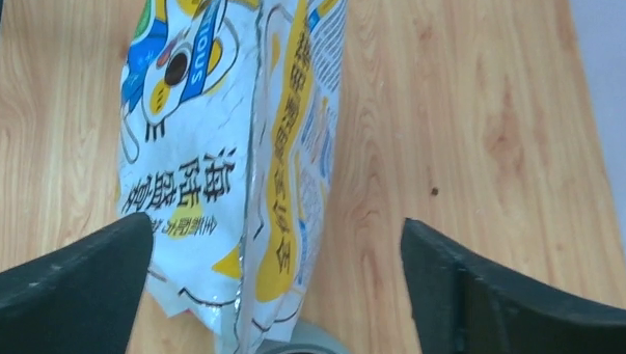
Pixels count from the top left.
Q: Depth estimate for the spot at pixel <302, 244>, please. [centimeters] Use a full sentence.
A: The spot at pixel <302, 244> appears at a camera distance of 24.2 cm.
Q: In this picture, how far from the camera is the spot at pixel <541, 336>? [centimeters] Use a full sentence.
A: From the lens, the spot at pixel <541, 336> is about 6.7 cm away.
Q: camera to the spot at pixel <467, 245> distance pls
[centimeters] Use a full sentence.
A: The distance from the camera to the spot at pixel <467, 245> is 50.3 cm.
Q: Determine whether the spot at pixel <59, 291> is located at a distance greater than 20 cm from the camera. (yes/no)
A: no
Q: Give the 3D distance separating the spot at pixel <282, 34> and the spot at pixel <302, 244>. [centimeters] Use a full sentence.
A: The real-world distance between the spot at pixel <282, 34> and the spot at pixel <302, 244> is approximately 10.9 cm.
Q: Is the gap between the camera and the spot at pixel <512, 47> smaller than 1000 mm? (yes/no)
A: yes
